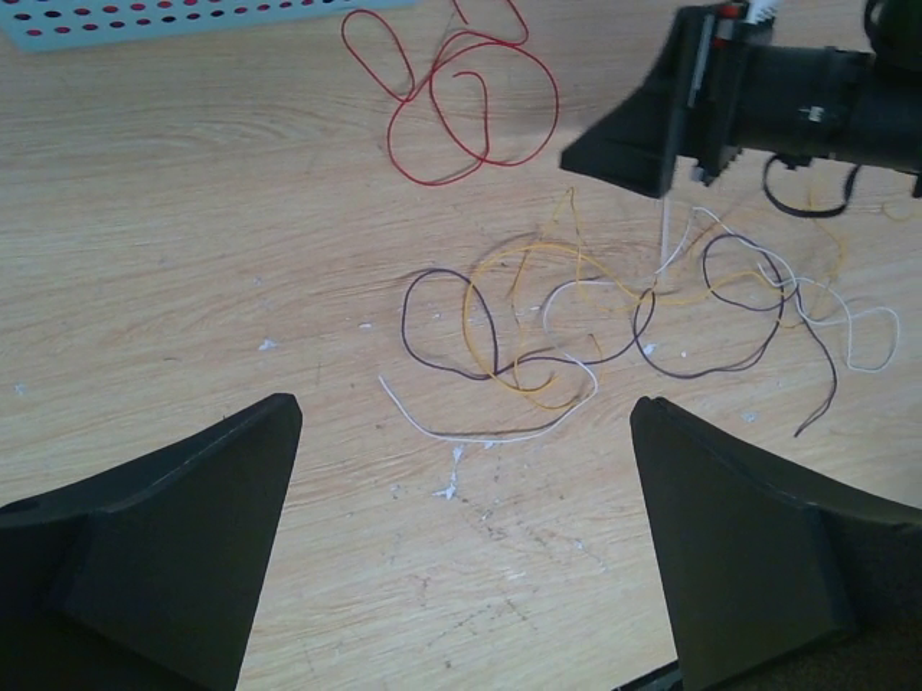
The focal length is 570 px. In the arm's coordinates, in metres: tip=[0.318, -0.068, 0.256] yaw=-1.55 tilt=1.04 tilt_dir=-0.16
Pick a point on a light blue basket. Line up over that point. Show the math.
Light blue basket: pixel (39, 25)
Where the gripper would land: (342, 418)
Error right in the picture: about -0.184 m
Error up in the picture: about 0.226 m
Picture right, in the arm's axes = (cos(yaw), sin(yaw)) = (cos(-1.55), sin(-1.55)) = (0.021, -1.000)
Picture up, in the arm's axes = (-sin(yaw), cos(yaw)) = (1.000, 0.021)
Move = error right * picture right + error up * picture up = -0.184 * (0.021, -1.000) + 0.226 * (1.000, 0.021) = (0.222, 0.189) m
New position = tip + move = (0.318, -0.068) + (0.222, 0.189) = (0.540, 0.121) m
Distance to move = sqrt(0.222^2 + 0.189^2) = 0.292 m
Already lined up (within 0.02 m)? 0.292 >= 0.02, so no
